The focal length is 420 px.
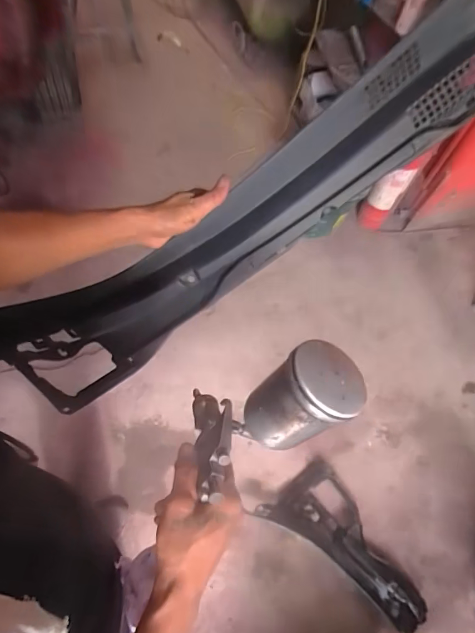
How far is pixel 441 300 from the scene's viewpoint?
1918 millimetres

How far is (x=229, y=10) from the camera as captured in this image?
2.426 m

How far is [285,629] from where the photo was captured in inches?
47.62

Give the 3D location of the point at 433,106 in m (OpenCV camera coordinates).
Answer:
(0.221, -0.236, 0.536)

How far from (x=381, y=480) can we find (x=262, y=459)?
423mm

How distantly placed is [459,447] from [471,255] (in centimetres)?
83.8

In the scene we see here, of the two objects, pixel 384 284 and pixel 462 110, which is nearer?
pixel 462 110

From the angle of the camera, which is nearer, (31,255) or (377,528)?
(31,255)

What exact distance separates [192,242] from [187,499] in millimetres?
379

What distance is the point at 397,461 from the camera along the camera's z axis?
151.3 cm

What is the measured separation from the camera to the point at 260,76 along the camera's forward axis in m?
2.343

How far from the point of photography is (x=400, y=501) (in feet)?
4.645

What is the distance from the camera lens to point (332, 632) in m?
1.229

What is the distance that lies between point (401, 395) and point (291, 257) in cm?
73.8

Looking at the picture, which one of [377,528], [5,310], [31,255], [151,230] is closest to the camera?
[31,255]

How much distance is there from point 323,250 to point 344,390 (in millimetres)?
1604

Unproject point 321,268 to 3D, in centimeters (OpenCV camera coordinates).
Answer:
(35.6, -19.7, 188.7)

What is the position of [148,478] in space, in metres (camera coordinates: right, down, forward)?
(-0.313, 0.566, 1.366)

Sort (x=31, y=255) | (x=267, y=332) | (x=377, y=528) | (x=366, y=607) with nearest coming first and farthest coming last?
(x=31, y=255) → (x=366, y=607) → (x=377, y=528) → (x=267, y=332)

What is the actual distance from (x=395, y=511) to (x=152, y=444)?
0.871 meters

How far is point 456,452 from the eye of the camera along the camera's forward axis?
1576mm

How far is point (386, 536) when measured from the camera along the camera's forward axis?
1379mm

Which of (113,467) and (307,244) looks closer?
(113,467)
